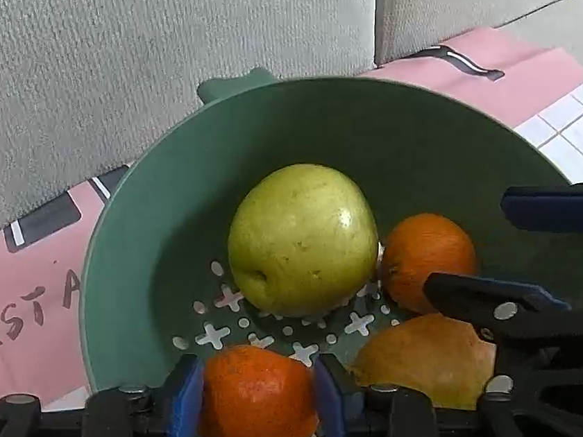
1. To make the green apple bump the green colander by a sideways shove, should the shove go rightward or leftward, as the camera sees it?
Leftward
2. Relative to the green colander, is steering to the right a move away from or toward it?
Away from
